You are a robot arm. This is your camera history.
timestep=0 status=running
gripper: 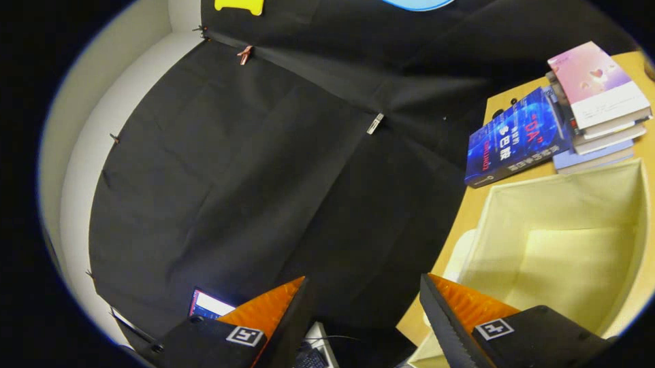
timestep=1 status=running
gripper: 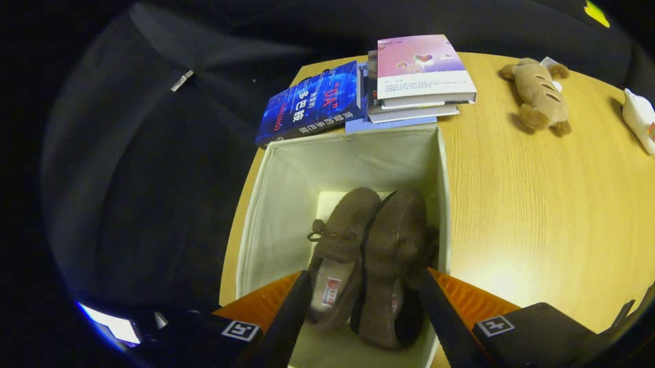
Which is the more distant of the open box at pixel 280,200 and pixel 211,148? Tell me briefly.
Pixel 211,148, I'd say.
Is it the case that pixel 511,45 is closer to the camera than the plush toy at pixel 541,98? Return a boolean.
False
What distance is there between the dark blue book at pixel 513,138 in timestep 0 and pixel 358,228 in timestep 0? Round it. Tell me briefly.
roughly 67cm
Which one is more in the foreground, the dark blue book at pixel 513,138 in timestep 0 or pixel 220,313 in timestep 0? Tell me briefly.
The nearer one is the dark blue book at pixel 513,138 in timestep 0.
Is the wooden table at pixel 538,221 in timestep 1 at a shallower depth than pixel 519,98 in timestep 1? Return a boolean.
True
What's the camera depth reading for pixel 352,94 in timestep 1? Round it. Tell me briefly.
Roughly 38cm from the viewpoint.
